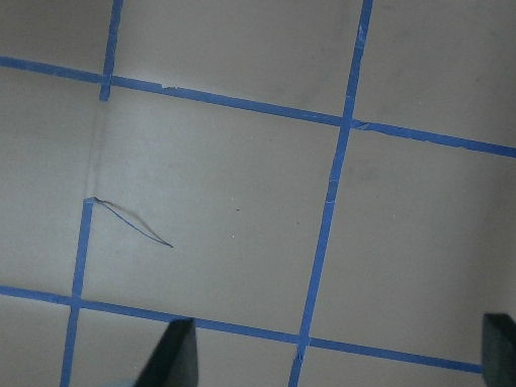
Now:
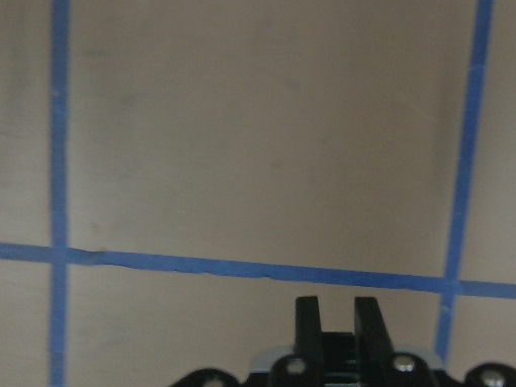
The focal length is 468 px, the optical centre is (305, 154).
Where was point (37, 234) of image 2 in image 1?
[336, 109]
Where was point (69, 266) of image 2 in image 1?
[350, 129]
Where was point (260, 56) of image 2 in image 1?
[476, 16]
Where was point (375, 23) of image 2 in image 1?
out of view
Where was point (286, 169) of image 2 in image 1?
[482, 83]
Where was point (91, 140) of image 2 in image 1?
[375, 57]
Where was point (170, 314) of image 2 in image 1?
[403, 164]
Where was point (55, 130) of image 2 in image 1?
[356, 49]
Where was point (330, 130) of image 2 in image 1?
[510, 62]
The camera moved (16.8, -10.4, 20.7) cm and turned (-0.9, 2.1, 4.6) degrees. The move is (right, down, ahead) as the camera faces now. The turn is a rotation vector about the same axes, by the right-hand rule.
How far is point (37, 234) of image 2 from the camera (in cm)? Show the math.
In image 1: (336, 109)
Lens distortion: small
With the camera's turn undone = (336, 109) rotated by (0.9, -2.1, -4.6) degrees = (315, 100)
Shift in x = 315 − 37 = 278 px
Pixels from centre = 315 − 305 = 10 px
Depth = (focal length × move right − pixels from centre × move ahead) ÷ shift = (468 × 16.8 − 10 × 20.7) ÷ 278 = (7862.4 − 207) ÷ 278 = 7655.4 ÷ 278 = 27.5 cm
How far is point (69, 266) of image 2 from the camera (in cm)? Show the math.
In image 1: (350, 129)
Lens distortion: small
With the camera's turn undone = (350, 129) rotated by (0.9, -2.1, -4.6) degrees = (330, 119)
Shift in x = 330 − 69 = 261 px
Pixels from centre = 330 − 305 = 25 px
Depth = (focal length × move right − pixels from centre × move ahead) ÷ shift = (468 × 16.8 − 25 × 20.7) ÷ 261 = (7862.4 − 517.5) ÷ 261 = 7344.9 ÷ 261 = 28.1 cm
